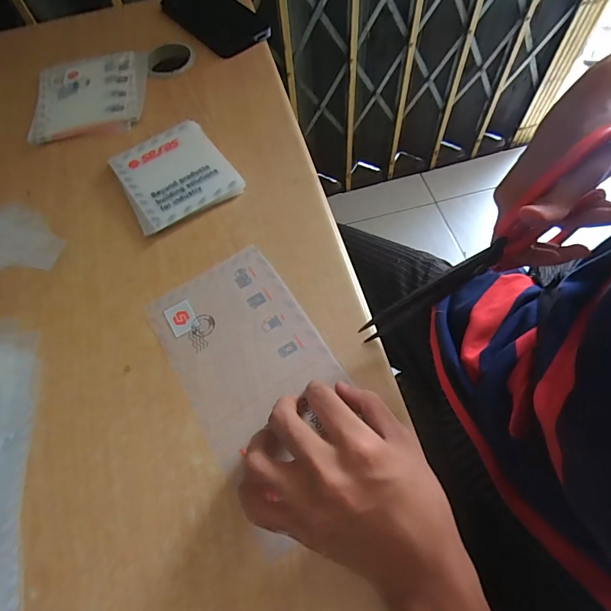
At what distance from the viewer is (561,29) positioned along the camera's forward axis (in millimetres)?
1062

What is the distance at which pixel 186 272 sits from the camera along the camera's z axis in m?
0.34

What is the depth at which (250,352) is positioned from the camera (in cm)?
30.2

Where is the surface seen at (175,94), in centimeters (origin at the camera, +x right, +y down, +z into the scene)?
(-14.5, -23.5, 43.5)

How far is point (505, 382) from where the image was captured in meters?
0.38

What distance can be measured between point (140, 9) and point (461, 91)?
3.123 feet

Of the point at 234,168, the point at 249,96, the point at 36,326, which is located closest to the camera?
the point at 36,326

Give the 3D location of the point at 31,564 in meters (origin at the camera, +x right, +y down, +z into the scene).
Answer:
(-0.173, 0.163, 0.247)

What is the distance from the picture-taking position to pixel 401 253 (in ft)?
1.86

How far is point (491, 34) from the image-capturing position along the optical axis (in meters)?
1.02

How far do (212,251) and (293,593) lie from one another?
10.18 inches

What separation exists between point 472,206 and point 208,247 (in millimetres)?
1159

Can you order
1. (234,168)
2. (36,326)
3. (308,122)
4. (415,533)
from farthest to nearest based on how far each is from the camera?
(308,122) → (234,168) → (36,326) → (415,533)

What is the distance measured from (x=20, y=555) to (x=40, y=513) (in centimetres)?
2.4

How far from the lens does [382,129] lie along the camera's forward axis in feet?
4.12

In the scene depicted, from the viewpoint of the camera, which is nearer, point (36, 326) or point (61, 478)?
point (61, 478)

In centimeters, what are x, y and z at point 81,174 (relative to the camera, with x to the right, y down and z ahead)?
(-22.6, -13.2, 39.5)

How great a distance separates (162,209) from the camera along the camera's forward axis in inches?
14.07

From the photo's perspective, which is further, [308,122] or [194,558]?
[308,122]

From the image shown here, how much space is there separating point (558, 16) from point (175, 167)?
3.928ft

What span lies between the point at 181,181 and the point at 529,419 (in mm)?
390

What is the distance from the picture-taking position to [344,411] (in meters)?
0.23

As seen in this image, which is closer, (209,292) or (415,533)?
(415,533)
